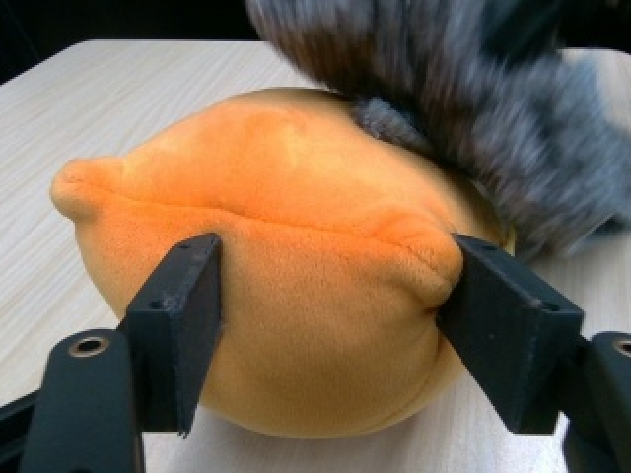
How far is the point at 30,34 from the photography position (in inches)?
47.97

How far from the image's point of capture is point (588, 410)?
0.222 ft

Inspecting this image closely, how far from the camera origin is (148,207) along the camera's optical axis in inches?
3.82

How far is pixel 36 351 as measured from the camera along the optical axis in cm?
19.7

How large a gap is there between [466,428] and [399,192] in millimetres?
109

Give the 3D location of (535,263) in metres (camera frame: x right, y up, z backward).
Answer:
(0.104, -0.013, -0.207)

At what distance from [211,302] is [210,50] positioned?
0.431 meters

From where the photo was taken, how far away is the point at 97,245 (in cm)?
10.0

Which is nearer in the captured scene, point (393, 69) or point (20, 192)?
point (393, 69)

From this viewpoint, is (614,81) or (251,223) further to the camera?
(614,81)

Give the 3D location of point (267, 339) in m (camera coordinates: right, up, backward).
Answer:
(-0.010, -0.022, -0.090)

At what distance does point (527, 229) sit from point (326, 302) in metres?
0.070

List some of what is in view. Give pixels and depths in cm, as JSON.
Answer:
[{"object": "plush", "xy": [310, 257], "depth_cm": 8.6}]

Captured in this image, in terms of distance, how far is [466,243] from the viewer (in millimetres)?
91

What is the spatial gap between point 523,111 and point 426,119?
25mm

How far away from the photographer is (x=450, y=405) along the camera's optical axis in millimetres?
163

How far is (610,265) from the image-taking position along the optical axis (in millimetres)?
203

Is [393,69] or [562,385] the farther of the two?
[393,69]
